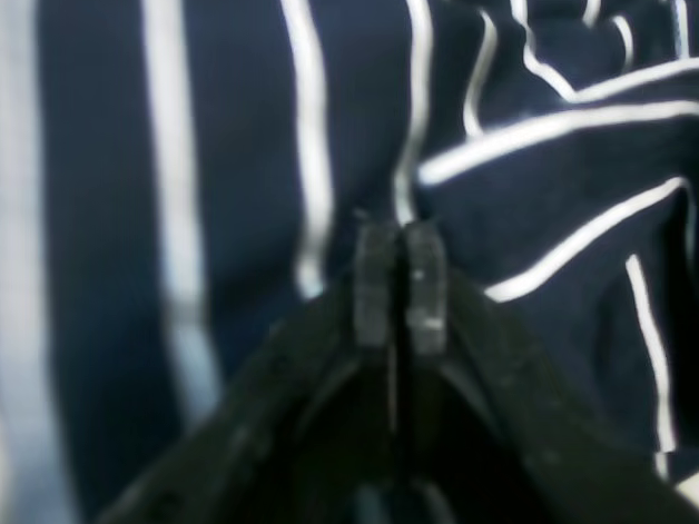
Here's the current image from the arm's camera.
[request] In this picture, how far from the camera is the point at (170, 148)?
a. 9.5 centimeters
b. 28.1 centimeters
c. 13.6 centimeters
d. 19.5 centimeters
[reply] c
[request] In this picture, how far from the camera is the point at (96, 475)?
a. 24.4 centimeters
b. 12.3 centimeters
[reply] b
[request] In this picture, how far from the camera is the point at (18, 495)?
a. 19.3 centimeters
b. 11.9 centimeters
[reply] b
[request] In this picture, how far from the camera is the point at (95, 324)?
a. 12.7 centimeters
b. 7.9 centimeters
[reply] a
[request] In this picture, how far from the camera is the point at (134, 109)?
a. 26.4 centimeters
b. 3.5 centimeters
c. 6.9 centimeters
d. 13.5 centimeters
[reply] d
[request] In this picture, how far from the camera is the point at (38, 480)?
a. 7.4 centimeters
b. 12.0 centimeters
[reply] b
